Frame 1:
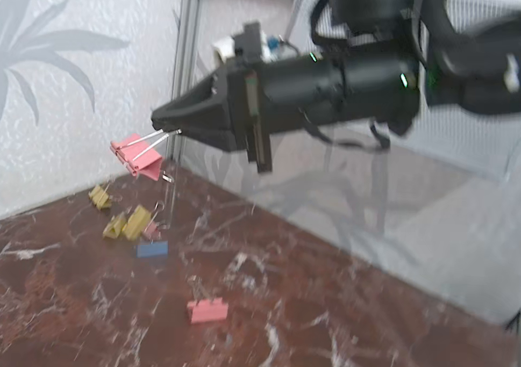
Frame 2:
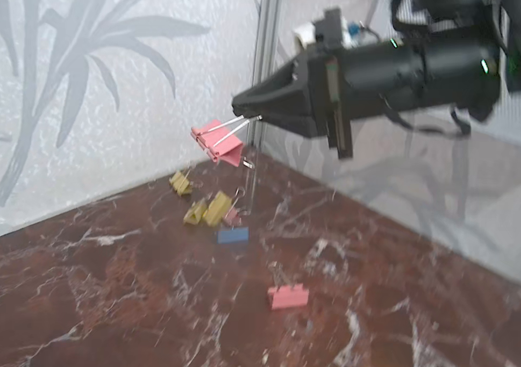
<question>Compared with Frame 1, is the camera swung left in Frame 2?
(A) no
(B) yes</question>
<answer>B</answer>
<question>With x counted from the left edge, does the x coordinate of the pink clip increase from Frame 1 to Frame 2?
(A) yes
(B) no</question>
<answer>A</answer>
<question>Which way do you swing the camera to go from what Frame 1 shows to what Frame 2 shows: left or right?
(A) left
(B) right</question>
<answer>A</answer>
